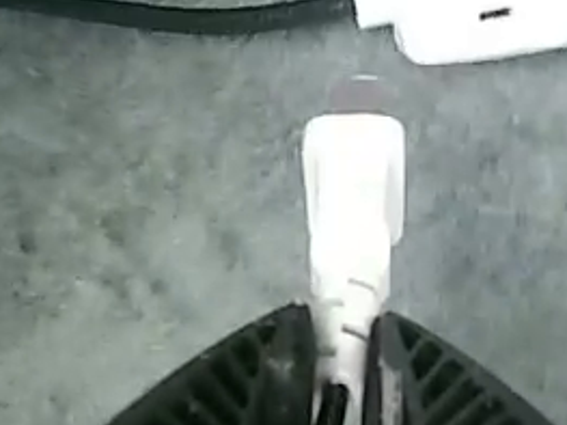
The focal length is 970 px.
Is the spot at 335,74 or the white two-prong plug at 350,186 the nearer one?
The white two-prong plug at 350,186
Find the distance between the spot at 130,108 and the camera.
8.0 in
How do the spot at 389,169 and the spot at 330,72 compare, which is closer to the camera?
The spot at 389,169
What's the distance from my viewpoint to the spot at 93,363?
8.6 in
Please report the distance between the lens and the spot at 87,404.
8.7 in
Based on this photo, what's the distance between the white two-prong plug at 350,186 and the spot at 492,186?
3.3 in
